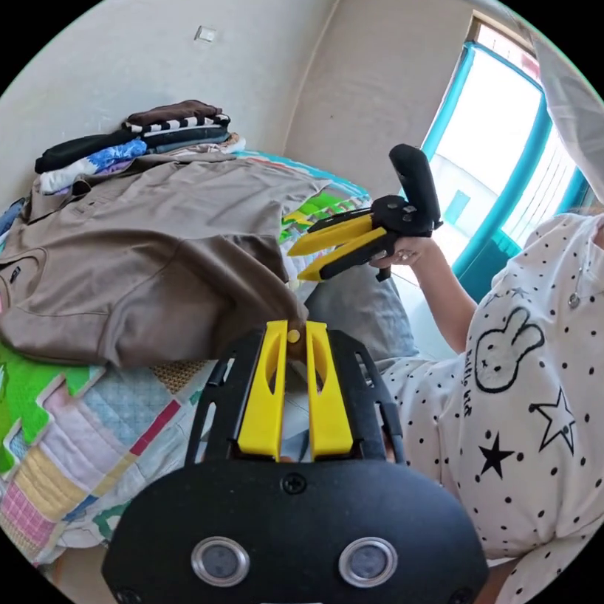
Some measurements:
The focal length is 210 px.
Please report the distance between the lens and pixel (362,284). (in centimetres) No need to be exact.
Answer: About 44 cm.
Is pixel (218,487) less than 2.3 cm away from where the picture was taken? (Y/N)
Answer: N
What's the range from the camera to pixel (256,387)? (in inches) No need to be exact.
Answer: Somewhere near 3 in.
